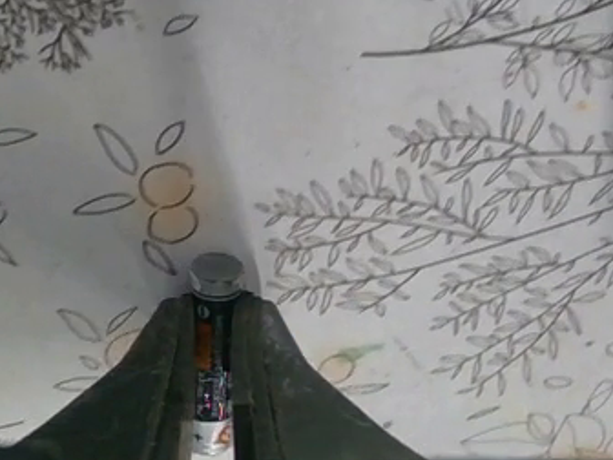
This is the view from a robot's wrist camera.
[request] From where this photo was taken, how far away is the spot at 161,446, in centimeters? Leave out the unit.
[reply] 8.0
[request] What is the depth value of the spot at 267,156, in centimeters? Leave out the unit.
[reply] 13.9
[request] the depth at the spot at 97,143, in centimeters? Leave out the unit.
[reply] 12.9
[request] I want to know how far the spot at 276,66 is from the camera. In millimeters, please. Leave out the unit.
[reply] 131
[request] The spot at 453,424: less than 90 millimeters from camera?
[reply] No.
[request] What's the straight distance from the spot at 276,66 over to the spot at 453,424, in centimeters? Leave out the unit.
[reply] 10.1
